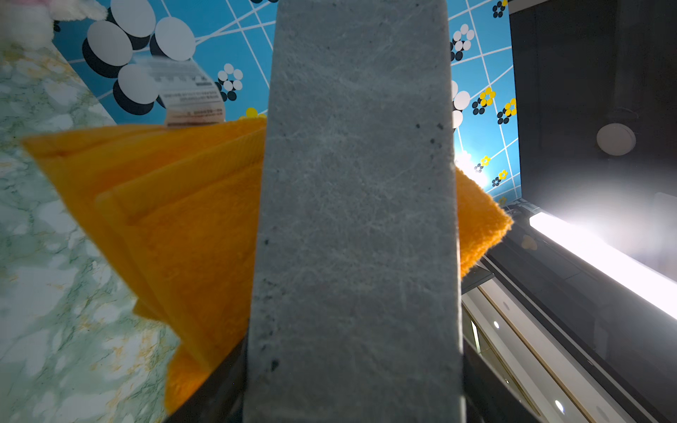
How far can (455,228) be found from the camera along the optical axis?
3.02 inches

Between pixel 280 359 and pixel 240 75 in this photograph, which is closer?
pixel 280 359

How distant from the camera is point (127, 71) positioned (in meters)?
0.505

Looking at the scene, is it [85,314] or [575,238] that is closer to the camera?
[85,314]

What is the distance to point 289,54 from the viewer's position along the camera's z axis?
8.6 centimetres

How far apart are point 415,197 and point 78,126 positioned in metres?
0.628

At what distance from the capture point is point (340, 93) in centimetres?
8.4

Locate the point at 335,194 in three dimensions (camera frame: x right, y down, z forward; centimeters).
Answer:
(-0.5, -0.2, 7.9)

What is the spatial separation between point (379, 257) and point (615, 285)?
0.763 m

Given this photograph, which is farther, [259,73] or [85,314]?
[259,73]

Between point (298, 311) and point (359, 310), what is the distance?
19 mm

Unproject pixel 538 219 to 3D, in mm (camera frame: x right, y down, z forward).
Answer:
(559, 58, 705)

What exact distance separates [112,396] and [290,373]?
445mm

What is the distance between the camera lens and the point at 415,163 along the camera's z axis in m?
0.080

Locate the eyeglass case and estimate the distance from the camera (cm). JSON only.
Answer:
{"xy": [355, 219], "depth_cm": 7.8}

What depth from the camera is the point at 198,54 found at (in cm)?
52.9

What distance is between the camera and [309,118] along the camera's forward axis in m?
0.083

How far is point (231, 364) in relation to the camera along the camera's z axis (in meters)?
0.074
